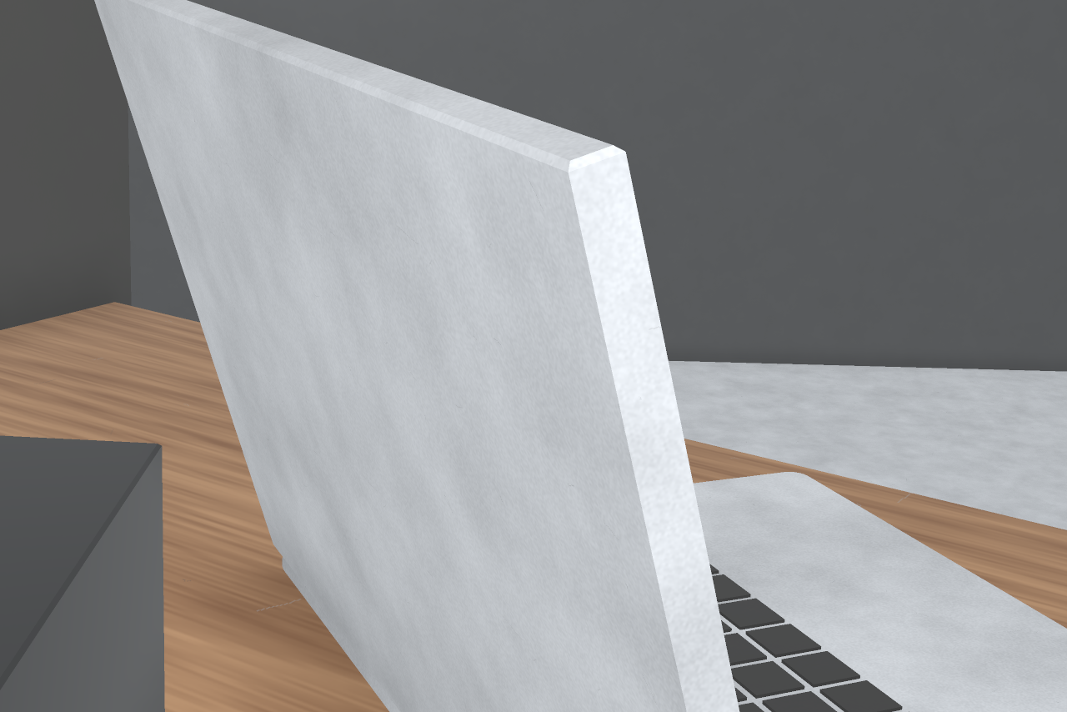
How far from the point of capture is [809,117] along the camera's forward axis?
120.72 inches

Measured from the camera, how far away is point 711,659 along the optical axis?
22.1 centimetres

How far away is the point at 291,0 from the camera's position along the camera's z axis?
9.569 feet

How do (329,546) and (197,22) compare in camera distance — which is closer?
(197,22)

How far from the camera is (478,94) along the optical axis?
2996 mm

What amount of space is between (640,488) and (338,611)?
26.7cm

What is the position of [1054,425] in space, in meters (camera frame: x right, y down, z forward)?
(0.953, 0.127, 2.908)

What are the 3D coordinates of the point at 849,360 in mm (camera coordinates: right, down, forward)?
(641, 9, 3216)

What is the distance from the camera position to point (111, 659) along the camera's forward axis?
1.165 ft

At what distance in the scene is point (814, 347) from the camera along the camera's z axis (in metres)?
3.201

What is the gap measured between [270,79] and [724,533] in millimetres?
294

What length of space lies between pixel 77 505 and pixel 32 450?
0.128ft

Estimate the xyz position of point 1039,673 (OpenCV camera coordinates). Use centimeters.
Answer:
(14.7, 9.2, 46.0)

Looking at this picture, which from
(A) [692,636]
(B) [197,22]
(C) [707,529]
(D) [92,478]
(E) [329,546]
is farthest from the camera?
(C) [707,529]

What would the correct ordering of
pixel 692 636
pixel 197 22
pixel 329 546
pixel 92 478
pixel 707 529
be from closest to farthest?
1. pixel 692 636
2. pixel 197 22
3. pixel 92 478
4. pixel 329 546
5. pixel 707 529

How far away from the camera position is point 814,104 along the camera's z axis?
3060 millimetres

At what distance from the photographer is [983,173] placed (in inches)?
123.23

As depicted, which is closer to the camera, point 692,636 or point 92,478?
point 692,636

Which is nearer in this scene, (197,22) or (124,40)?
(197,22)

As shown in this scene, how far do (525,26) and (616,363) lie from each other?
9.305 feet

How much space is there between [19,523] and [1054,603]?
350mm

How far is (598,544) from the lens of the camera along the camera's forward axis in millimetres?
230

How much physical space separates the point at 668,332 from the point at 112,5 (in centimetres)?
275.7
